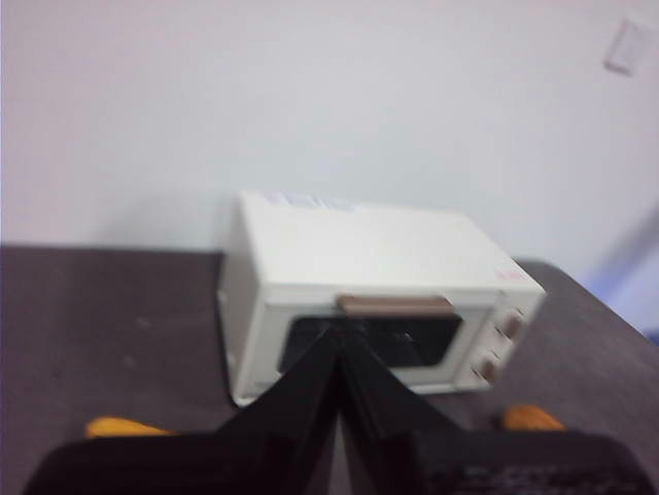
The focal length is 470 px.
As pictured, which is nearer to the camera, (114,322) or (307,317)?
(307,317)

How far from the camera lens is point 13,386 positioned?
1.703 feet

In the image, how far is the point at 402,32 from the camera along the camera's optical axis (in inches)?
28.58

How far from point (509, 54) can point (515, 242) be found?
1.463 ft

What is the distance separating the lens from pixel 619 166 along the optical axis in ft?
3.472

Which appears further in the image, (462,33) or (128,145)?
(462,33)

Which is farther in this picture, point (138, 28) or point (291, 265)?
point (138, 28)

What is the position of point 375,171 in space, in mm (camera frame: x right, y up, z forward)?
(70, 140, 854)

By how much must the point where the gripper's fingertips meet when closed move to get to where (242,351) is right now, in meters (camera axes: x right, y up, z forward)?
(-0.104, -0.082, 0.385)

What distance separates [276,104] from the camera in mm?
726

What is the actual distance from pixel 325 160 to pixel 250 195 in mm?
242

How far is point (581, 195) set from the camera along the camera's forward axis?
1.072 metres

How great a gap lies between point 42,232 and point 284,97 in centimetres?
42.7

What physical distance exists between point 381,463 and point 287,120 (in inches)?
28.34

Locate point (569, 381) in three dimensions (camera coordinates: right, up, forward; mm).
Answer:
(382, -218, 772)

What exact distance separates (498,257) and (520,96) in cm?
40.2

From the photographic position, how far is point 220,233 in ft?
2.706

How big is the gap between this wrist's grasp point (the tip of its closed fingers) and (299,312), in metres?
0.366

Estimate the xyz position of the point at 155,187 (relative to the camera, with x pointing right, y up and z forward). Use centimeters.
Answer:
(-28.6, 9.6, 74.2)

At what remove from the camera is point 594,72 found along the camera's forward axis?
0.888 metres

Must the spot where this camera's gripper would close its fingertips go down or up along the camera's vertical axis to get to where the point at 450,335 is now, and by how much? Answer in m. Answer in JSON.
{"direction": "down", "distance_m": 0.078}

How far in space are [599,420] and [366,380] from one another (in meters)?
0.763

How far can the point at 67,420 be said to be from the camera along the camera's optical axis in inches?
19.71

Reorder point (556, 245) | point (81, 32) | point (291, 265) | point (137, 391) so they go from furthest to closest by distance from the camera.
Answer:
1. point (556, 245)
2. point (81, 32)
3. point (137, 391)
4. point (291, 265)

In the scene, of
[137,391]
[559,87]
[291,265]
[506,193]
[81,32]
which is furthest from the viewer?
[506,193]

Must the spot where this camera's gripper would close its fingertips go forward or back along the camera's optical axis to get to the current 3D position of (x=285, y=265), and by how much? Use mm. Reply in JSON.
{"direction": "forward", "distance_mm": 354}

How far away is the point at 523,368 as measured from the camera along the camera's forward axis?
76.8 centimetres
